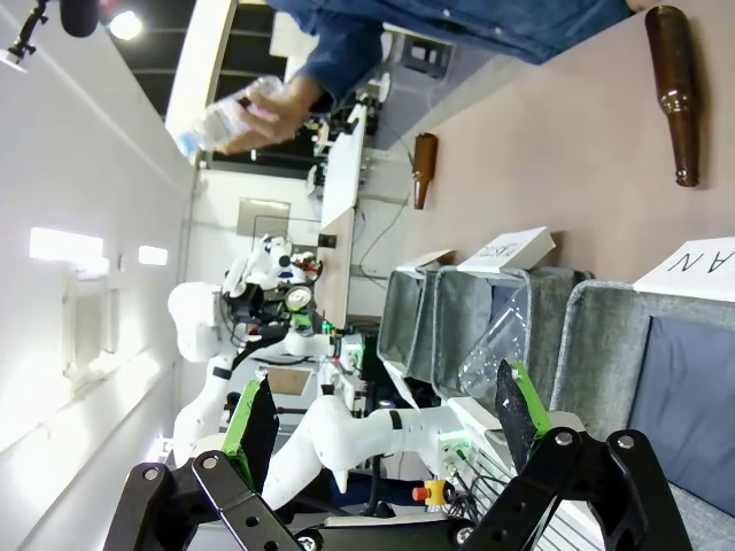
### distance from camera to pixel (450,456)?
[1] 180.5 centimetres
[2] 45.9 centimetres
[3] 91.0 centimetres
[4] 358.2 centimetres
[3] 91.0 centimetres

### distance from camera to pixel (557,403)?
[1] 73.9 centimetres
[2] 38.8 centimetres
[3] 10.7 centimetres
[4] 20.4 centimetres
[2] 38.8 centimetres

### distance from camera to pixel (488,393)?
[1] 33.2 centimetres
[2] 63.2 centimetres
[2] 63.2 centimetres

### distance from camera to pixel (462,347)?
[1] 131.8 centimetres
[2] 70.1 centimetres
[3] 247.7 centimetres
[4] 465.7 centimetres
[2] 70.1 centimetres

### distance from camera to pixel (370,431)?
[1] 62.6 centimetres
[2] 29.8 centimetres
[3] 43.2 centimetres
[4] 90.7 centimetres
[4] 90.7 centimetres

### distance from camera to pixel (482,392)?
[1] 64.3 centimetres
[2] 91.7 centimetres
[1] 64.3 centimetres

